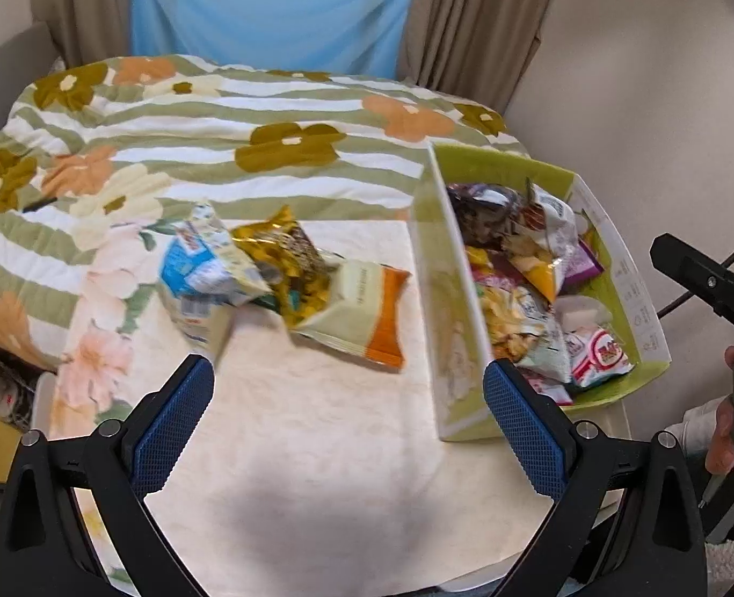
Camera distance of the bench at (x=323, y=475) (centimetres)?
26.6 cm.
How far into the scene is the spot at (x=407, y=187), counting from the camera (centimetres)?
78.1 cm.
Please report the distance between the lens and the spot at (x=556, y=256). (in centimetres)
28.6 cm.
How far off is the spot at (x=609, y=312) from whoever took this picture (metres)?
0.337 m.
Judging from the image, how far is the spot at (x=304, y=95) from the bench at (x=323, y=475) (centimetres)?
101.2 cm.
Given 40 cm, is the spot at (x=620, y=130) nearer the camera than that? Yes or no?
No.
